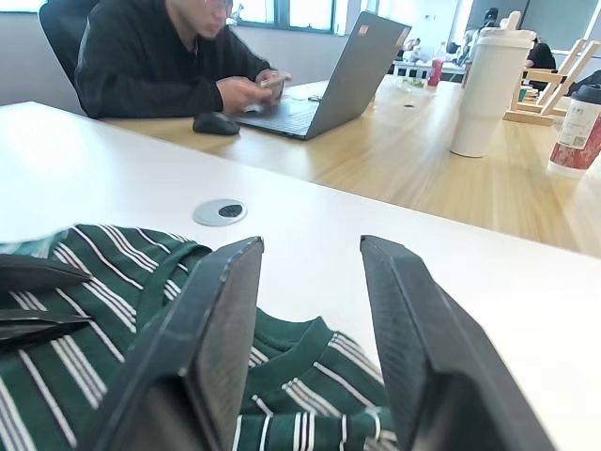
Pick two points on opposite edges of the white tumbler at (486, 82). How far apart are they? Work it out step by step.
Actual size ≈ 7.9 cm
Opposite edges: (469, 76), (512, 92)
Size in pixels = sqrt((512 - 469)^2 + (92 - 76)^2) = 46 px
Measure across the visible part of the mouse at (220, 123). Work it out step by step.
Actual size ≈ 9.1 cm
Opposite edges: (194, 121), (239, 125)
Size in pixels = sqrt((239 - 194)^2 + (125 - 121)^2) = 45 px
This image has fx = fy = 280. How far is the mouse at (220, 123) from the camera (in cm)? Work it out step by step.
Depth = focal length * actual size / size in pixels = 280 * 9.1 / 45 = 56.6 cm
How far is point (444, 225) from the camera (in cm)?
34.1
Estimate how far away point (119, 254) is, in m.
0.241
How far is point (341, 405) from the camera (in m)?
0.155
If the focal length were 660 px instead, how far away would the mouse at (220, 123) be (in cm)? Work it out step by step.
Depth = focal length * actual size / size in pixels = 660 * 9.1 / 45 = 133.5 cm
